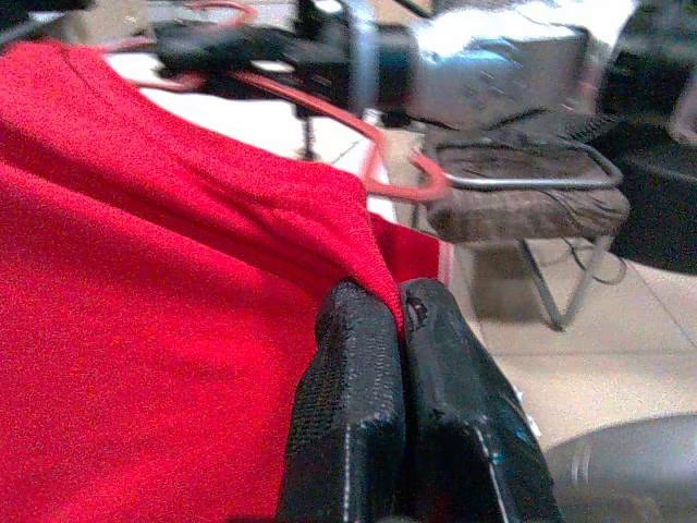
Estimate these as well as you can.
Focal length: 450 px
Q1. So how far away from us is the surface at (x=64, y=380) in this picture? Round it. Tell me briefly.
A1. The depth is 11 centimetres.

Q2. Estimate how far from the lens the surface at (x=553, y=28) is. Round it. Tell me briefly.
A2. It's roughly 22 centimetres from the lens.

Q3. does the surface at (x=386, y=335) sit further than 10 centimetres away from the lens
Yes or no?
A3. No.

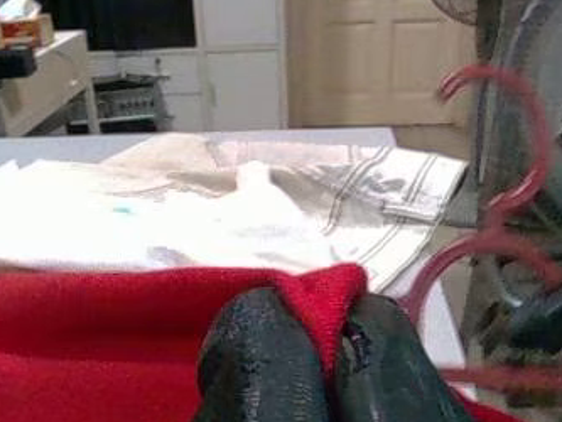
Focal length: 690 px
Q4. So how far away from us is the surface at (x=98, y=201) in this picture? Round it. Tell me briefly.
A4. The depth is 57 centimetres.

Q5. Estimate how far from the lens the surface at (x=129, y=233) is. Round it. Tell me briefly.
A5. It's roughly 49 centimetres from the lens.

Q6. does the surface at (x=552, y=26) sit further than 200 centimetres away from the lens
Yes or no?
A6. No.

